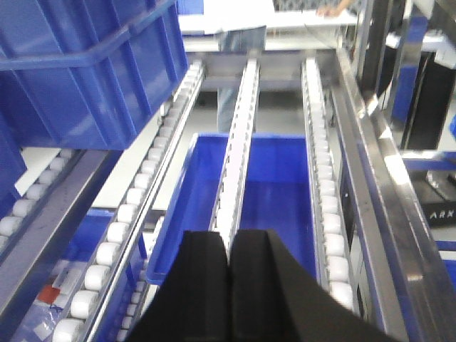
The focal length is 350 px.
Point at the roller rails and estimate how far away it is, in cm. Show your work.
Location: (239, 142)
Edges: (224, 156), (248, 161)
Size in the image = √((248 - 224)² + (161 - 156)²) = 25 px
Physical size ≈ 4.3 cm
Depth = focal length · physical size / size in the image = 350 · 4.3 / 25 = 60.2 cm
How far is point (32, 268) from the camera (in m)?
0.424
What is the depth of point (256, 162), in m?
1.055
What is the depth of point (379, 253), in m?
0.459
